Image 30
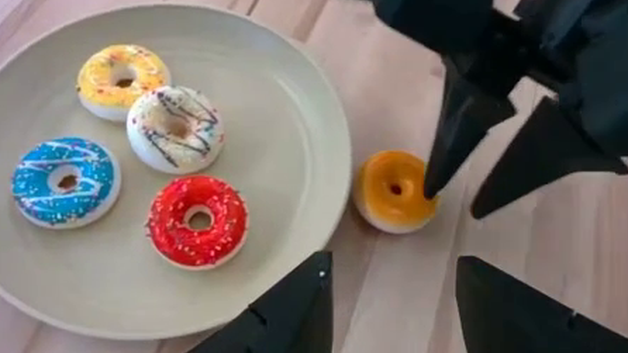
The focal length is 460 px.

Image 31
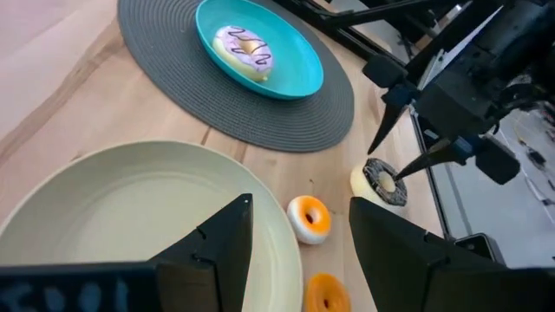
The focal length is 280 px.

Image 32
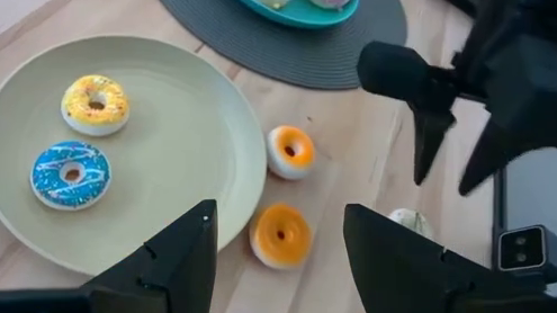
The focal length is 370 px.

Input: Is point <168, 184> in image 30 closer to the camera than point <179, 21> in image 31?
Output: yes
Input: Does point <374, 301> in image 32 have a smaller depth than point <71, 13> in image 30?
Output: yes
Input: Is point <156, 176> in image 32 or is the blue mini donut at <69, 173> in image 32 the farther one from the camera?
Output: point <156, 176> in image 32
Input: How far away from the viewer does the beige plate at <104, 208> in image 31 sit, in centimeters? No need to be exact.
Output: 20cm
